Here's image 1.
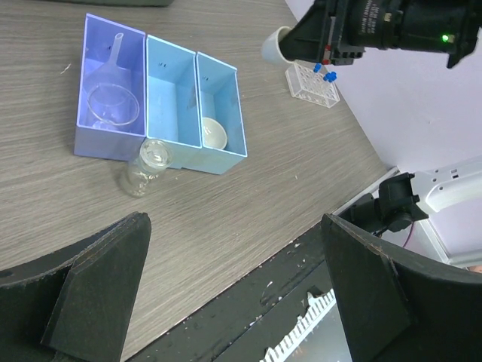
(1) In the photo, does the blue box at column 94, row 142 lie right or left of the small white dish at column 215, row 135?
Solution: Left
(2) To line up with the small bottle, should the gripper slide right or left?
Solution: Left
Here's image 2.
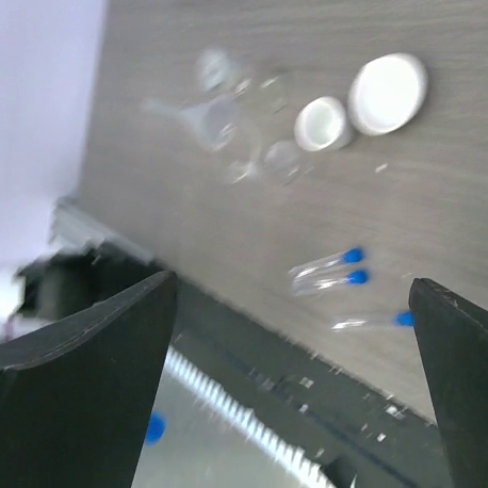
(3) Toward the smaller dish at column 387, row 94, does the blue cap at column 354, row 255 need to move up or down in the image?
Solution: Up
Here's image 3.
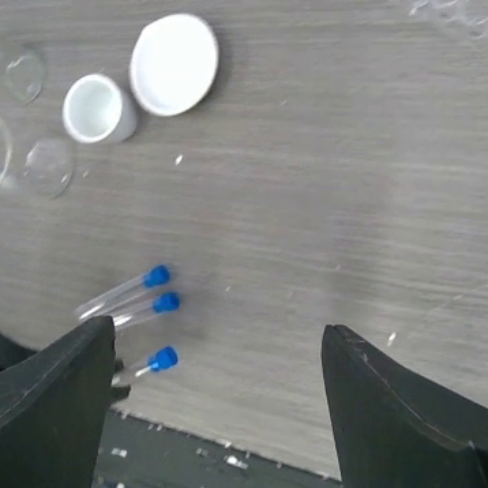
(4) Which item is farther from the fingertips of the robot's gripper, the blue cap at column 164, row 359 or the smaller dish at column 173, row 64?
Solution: The smaller dish
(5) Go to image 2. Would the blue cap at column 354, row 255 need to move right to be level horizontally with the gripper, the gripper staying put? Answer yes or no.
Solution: No
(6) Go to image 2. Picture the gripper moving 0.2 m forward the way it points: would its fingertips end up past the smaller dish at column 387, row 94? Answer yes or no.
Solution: No
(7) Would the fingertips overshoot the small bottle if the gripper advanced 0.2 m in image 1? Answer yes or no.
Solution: Yes
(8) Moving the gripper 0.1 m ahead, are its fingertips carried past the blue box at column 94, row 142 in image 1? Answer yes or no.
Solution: No
